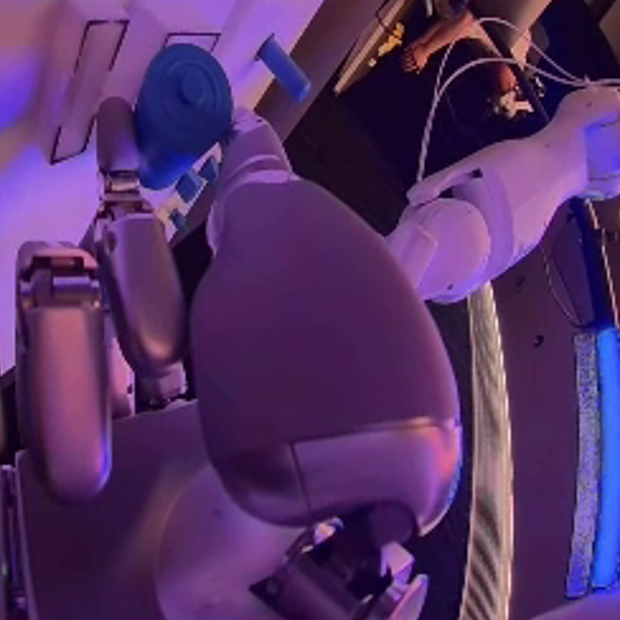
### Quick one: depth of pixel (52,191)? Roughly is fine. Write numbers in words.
One hundred twenty-six millimetres.

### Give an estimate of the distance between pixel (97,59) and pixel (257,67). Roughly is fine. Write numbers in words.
One hundred seventy-nine millimetres.

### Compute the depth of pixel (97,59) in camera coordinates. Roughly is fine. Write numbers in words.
Seventy-nine millimetres.

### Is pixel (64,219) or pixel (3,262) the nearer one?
Pixel (3,262).

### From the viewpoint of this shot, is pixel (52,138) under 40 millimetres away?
Nope.

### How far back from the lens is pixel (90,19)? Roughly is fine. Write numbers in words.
Sixty-six millimetres.

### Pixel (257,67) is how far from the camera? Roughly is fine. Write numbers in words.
Two hundred thirty-three millimetres.

